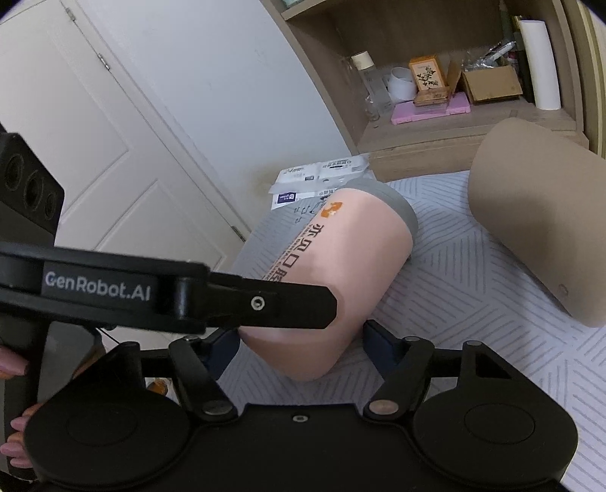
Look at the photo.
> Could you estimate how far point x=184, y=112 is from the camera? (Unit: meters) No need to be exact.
1.01 m
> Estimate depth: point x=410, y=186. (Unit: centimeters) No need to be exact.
23 cm
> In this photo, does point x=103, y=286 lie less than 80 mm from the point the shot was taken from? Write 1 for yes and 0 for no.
1
